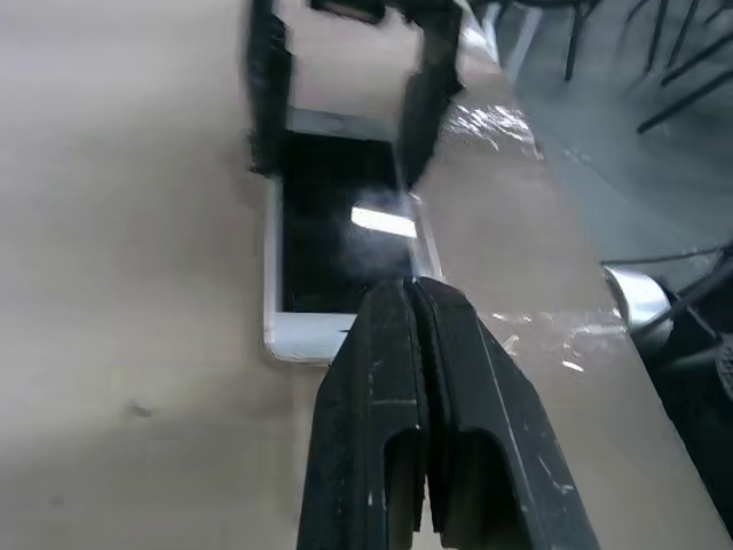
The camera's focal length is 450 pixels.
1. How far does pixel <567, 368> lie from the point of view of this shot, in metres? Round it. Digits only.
0.16
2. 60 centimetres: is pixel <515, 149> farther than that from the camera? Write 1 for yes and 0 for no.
0
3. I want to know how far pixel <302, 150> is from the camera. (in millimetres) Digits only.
198
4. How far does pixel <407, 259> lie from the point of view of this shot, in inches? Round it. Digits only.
7
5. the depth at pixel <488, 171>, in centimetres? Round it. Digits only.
23
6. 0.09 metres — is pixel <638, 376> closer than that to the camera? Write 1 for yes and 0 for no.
0
